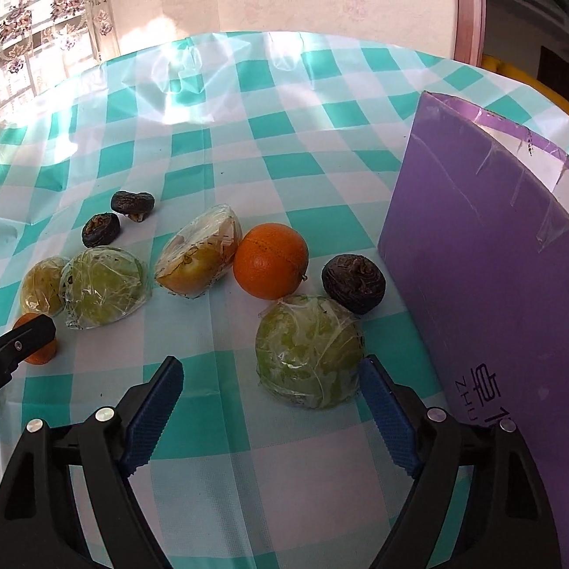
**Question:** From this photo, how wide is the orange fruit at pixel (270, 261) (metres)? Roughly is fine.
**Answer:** approximately 0.04m

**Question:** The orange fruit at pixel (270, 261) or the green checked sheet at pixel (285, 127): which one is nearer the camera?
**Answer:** the orange fruit

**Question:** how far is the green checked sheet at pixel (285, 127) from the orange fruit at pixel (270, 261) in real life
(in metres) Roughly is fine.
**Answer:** approximately 0.28m

